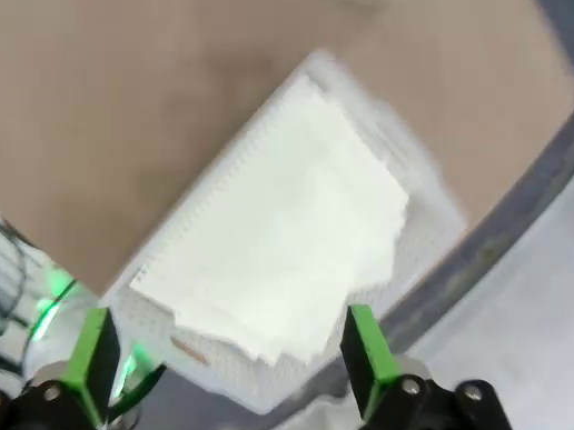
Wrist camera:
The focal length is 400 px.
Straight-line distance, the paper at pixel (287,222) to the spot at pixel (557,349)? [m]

1.445 metres

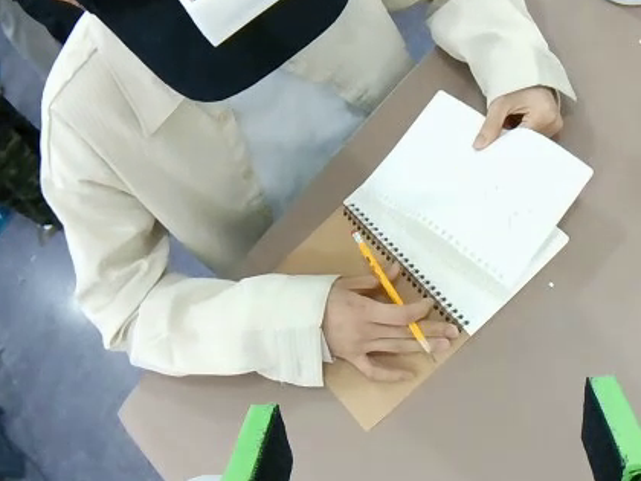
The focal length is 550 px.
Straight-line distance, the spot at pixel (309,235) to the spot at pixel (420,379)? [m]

0.203 metres

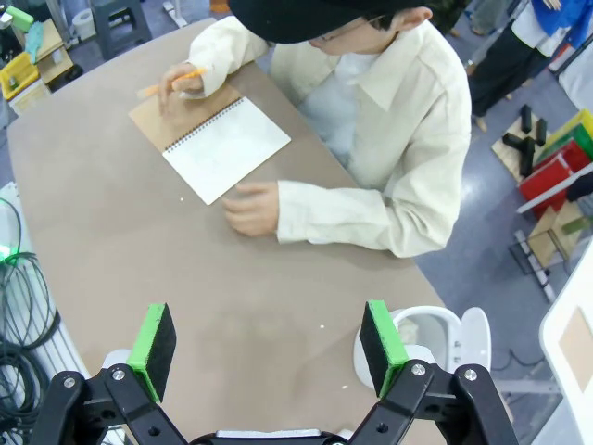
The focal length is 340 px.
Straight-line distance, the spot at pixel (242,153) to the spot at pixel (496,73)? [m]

1.551 metres

